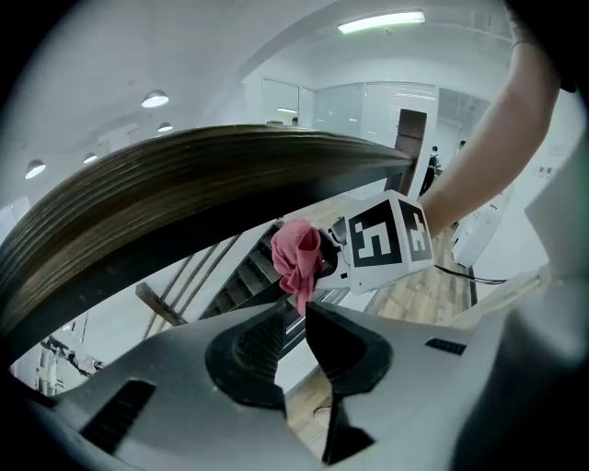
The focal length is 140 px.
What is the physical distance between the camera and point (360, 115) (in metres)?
2.092

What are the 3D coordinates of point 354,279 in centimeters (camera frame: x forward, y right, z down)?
(13.1, 6.0, 4.7)

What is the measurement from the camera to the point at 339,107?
2.294 meters

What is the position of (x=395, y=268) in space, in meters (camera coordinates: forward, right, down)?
(0.093, 0.077, 0.027)

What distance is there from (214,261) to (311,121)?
12.031 feet

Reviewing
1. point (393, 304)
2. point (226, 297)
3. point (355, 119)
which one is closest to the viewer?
point (393, 304)

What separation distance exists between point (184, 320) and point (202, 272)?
103.9cm

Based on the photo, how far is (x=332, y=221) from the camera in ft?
6.988

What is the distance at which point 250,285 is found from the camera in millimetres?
1703

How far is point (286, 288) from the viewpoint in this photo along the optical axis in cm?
22.6

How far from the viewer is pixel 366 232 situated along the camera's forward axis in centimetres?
12.2

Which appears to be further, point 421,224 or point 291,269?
point 291,269

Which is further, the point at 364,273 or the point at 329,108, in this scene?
the point at 329,108

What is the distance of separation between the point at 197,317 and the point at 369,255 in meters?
2.822

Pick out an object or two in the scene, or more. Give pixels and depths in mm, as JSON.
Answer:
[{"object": "cloth", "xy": [296, 253], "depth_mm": 210}]

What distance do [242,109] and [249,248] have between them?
2561mm

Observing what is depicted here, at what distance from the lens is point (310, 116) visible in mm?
2788

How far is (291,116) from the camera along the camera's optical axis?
2649 millimetres
